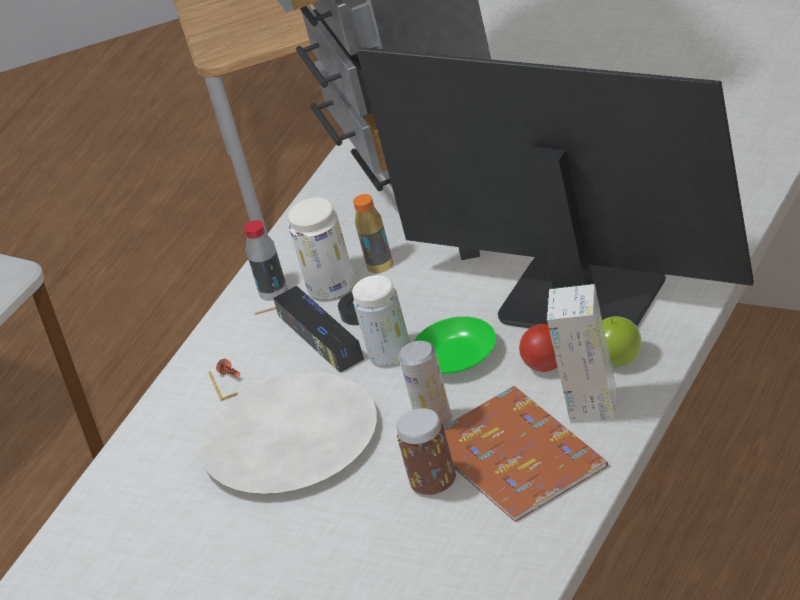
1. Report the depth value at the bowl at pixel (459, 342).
3.91 meters
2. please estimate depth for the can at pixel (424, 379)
3.70 meters
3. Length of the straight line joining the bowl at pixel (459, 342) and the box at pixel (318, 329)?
0.22 meters
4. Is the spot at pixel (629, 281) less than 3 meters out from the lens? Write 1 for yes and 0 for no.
0
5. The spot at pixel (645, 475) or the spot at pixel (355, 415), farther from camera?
the spot at pixel (645, 475)
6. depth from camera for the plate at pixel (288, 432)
3.83 meters
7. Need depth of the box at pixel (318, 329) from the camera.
3.95 meters
